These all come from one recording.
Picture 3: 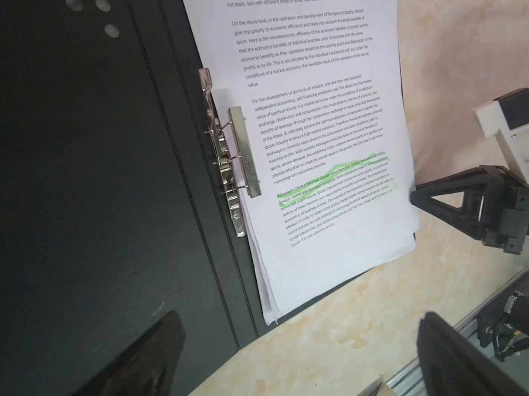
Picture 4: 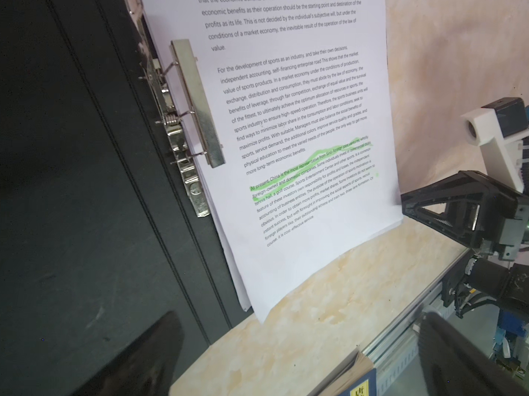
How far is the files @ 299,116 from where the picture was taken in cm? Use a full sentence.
The camera sees the files @ 299,116 at a depth of 21.4 centimeters.
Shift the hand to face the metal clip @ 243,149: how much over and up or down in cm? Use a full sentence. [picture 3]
Getting the TCP in line with the metal clip @ 243,149 takes 4.6 centimeters to the left and 1.6 centimeters up.
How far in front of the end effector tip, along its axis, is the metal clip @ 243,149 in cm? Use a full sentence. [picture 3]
Along the tool axis, the metal clip @ 243,149 sits beyond the tool tip by 14.4 centimeters.
